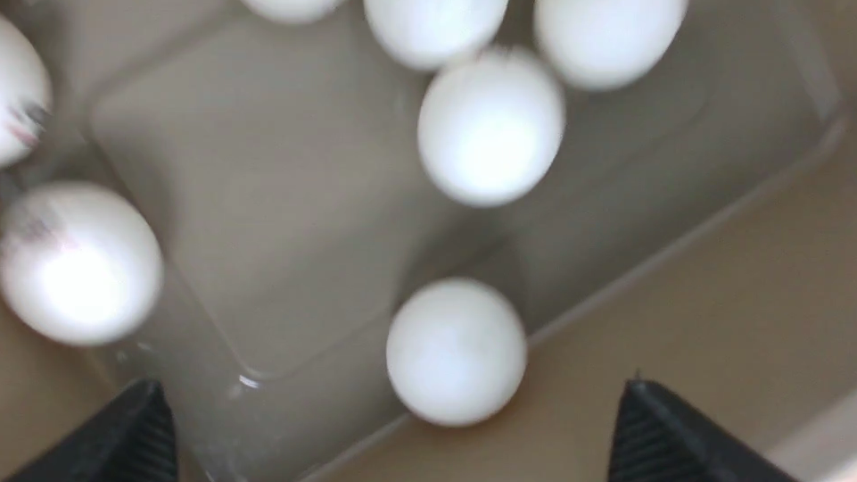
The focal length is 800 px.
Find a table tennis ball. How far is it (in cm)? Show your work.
Position in the image: (456, 344)
Edges: (456, 278), (456, 425)
Size in pixels = 425 - 278 = 147 px
Real size ~ 4.2 cm
Distance = focal length * real size / size in pixels = 800 * 4.2 / 147 = 22.9 cm
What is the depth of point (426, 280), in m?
0.26
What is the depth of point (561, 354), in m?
0.26
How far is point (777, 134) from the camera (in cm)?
27.3
